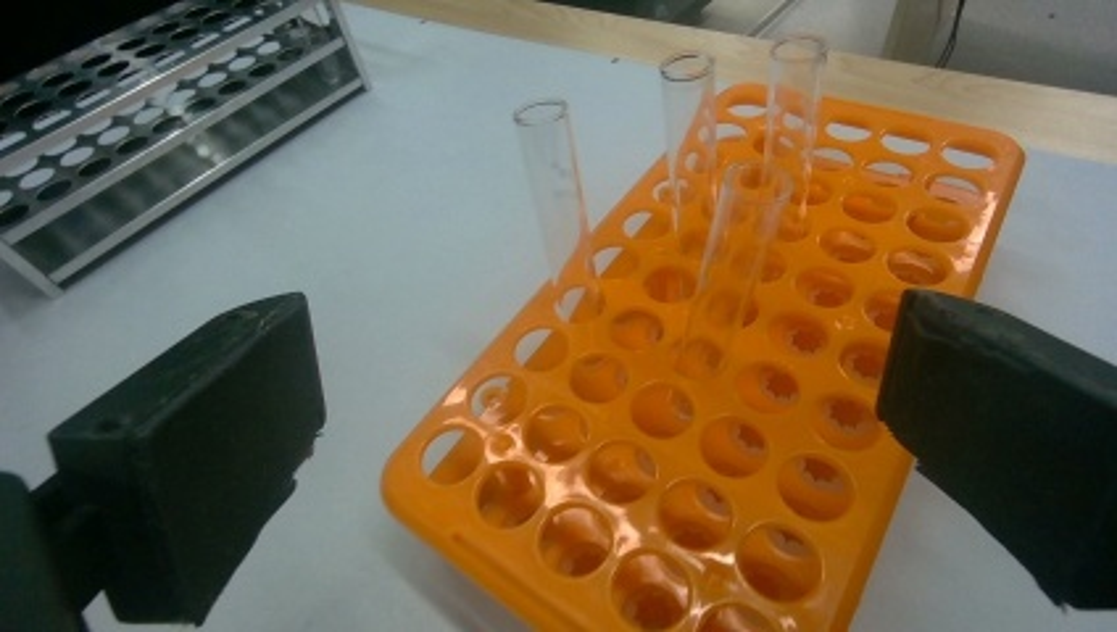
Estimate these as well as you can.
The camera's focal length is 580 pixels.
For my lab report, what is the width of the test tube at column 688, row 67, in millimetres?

15 millimetres

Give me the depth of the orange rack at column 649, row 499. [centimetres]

I'd estimate 15.1 centimetres.

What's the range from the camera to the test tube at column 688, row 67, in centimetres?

It's about 16.1 centimetres away.

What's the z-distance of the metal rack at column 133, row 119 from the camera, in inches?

13.1 inches, roughly.

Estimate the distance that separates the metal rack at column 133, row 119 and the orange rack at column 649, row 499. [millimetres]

Estimated: 368 millimetres.

